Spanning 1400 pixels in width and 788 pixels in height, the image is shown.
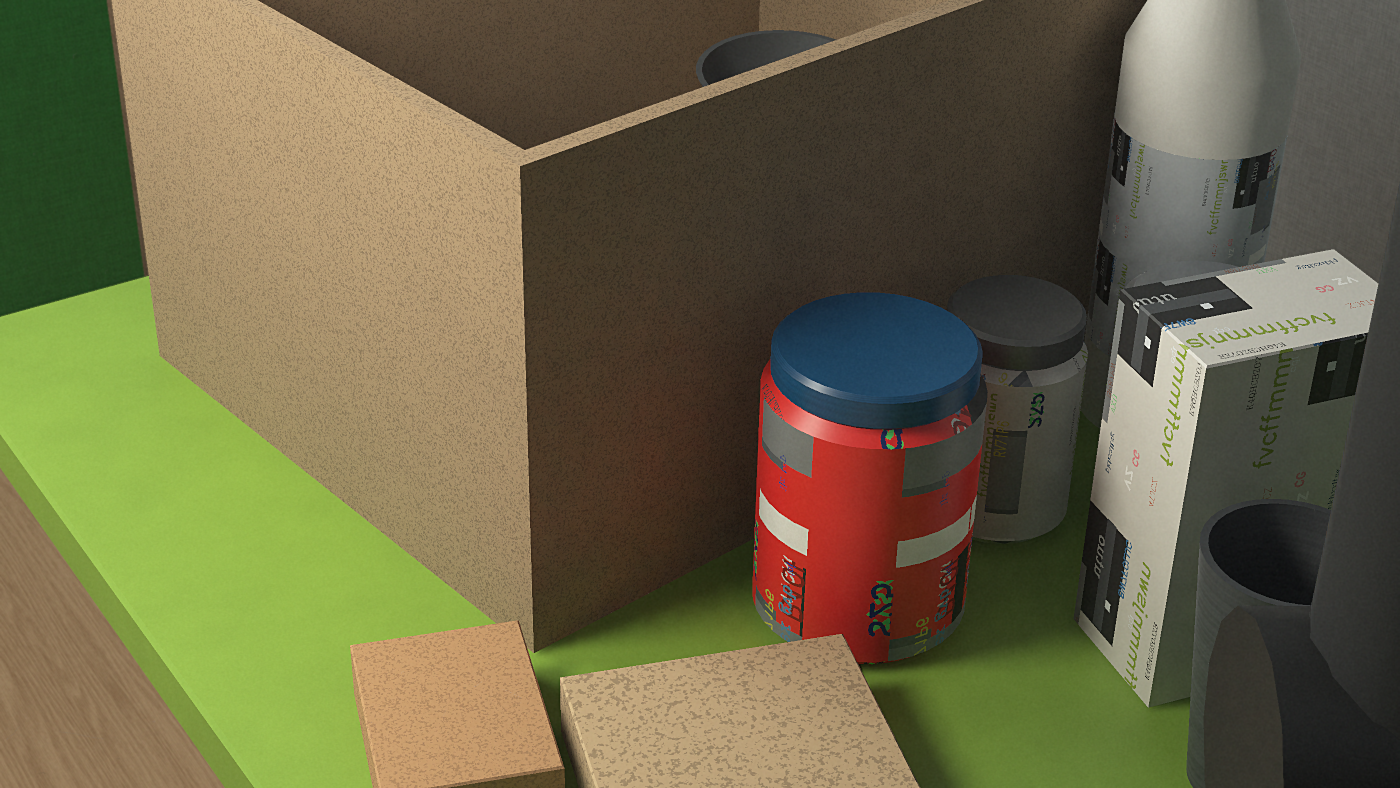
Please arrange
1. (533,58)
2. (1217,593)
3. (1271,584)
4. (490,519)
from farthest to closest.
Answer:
(533,58), (490,519), (1271,584), (1217,593)

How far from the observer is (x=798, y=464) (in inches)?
32.76

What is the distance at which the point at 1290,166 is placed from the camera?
1.350 m

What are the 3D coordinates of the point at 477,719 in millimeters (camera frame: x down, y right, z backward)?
(121, -83, -805)

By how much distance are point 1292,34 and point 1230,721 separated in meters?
0.392

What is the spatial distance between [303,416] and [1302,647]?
0.501m

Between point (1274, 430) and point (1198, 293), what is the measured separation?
0.193 feet

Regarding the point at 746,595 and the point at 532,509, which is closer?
the point at 532,509

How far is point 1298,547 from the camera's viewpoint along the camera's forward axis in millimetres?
800

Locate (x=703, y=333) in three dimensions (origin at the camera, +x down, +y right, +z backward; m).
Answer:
(-0.024, 0.001, -0.867)

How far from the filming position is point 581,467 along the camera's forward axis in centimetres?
85.1

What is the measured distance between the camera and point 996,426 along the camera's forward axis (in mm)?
910

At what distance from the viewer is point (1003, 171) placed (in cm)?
95.9

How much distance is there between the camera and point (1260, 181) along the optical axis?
948mm

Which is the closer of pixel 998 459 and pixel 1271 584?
pixel 1271 584

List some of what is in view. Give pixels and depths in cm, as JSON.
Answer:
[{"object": "jar", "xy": [868, 474], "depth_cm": 82.0}]

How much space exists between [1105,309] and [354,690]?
389mm

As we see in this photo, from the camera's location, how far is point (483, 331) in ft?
2.692
